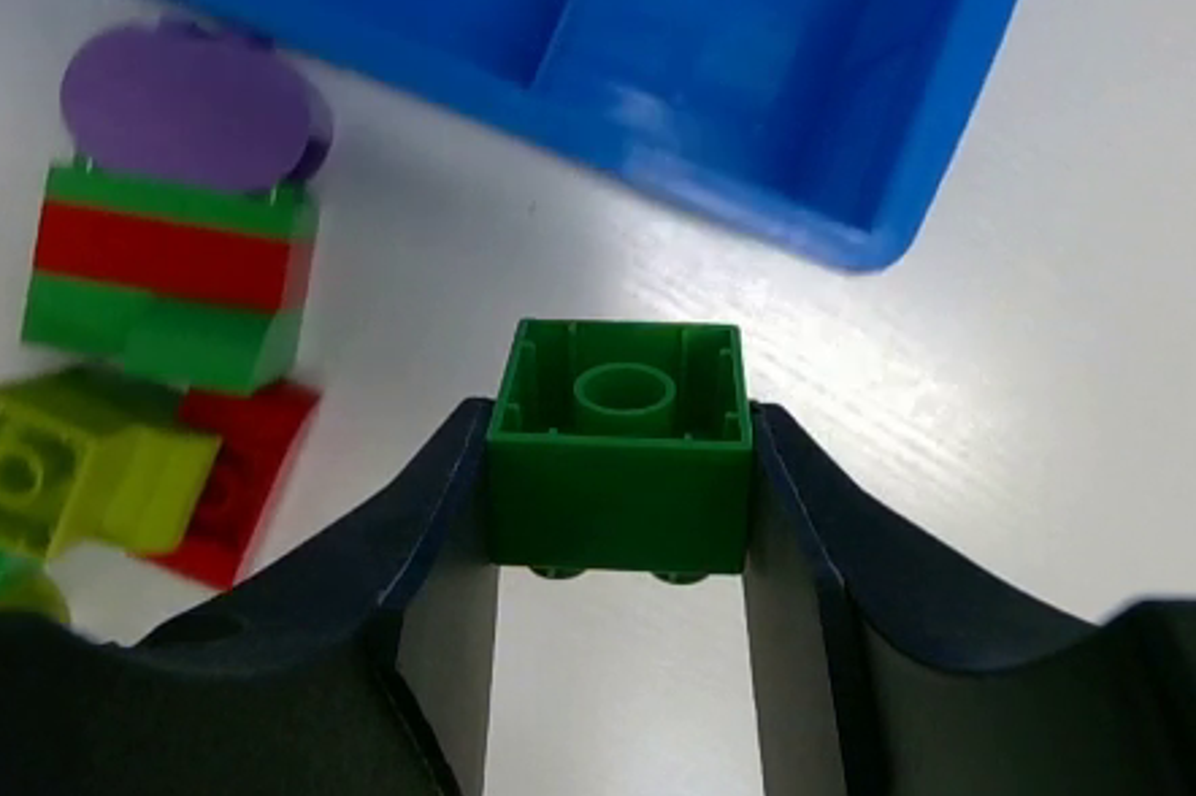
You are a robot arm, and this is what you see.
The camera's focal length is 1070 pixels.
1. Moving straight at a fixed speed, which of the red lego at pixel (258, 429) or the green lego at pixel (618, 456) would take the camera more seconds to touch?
The red lego.
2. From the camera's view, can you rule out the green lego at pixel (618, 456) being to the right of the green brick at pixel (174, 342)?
No.
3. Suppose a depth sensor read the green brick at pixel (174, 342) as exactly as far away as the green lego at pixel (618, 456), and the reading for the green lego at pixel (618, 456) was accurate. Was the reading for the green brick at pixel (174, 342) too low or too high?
Too low.
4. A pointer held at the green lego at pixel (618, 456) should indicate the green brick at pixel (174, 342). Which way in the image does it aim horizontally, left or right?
Left.
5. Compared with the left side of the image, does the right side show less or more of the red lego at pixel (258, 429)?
Less.
